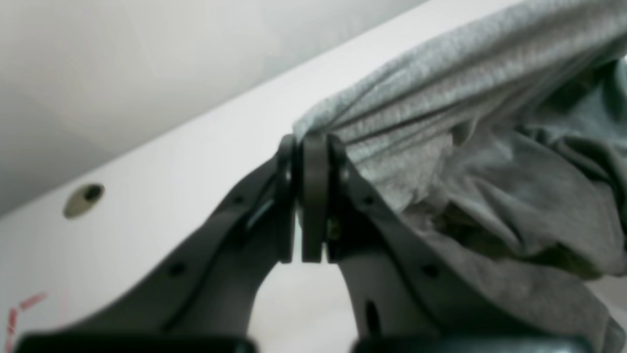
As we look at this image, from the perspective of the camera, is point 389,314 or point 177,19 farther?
point 177,19

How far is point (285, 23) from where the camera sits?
578mm

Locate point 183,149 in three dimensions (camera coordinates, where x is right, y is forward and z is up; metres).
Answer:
(-0.220, 0.502, 0.045)

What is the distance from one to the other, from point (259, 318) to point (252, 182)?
0.219 m

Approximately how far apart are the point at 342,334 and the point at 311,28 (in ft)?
1.834

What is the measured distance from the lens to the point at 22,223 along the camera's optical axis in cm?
48.7

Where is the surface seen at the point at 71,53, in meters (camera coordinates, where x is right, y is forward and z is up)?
(-0.395, 0.473, 0.202)

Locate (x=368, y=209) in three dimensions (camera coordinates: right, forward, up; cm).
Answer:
(1.5, 8.1, -0.9)

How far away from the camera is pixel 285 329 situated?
0.257 metres

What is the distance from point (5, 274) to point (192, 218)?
295 mm

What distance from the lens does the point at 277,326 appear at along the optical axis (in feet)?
0.855

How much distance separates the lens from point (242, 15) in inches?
21.27

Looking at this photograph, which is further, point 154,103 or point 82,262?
point 154,103

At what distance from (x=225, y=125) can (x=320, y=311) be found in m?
0.362

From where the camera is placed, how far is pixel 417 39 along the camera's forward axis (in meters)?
0.510

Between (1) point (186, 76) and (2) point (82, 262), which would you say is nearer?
(2) point (82, 262)

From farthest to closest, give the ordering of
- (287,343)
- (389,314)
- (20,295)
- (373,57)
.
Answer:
(373,57)
(20,295)
(287,343)
(389,314)

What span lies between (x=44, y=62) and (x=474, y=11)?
0.718 m

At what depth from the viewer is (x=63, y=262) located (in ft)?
1.289

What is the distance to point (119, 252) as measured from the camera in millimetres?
375

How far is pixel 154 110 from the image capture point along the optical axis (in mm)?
577

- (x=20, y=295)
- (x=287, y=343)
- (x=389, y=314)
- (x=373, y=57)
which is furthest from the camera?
(x=373, y=57)

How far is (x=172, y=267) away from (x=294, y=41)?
61.6 cm
